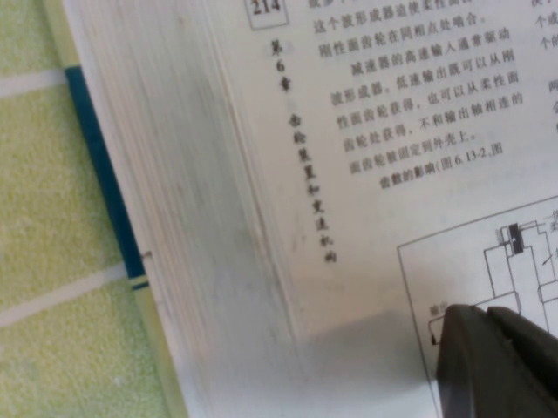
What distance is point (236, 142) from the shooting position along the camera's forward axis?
135 mm

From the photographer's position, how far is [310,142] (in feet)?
0.476

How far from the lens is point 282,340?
117mm

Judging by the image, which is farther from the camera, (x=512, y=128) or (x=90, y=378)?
(x=512, y=128)

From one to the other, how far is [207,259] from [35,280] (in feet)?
0.119

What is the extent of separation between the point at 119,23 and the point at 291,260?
0.204 ft

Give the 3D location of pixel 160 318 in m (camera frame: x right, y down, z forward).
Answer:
(-0.025, 0.021, 0.115)

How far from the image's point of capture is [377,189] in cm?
15.1

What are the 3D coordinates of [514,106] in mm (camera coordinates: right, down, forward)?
(72, -34, 161)

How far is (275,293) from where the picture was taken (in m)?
0.116

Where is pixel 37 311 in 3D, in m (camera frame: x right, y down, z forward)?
(-0.050, 0.019, 0.112)

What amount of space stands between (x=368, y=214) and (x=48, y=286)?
0.084 metres

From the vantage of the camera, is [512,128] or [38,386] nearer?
[38,386]

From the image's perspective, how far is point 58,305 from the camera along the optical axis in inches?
4.49

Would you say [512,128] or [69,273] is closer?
[69,273]

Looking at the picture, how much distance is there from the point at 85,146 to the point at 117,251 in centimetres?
2.4

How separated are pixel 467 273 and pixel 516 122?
4.8 centimetres

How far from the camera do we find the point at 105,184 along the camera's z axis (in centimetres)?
11.4

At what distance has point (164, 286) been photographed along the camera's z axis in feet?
0.377

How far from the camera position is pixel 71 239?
115mm

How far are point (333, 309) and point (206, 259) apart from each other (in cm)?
3.1
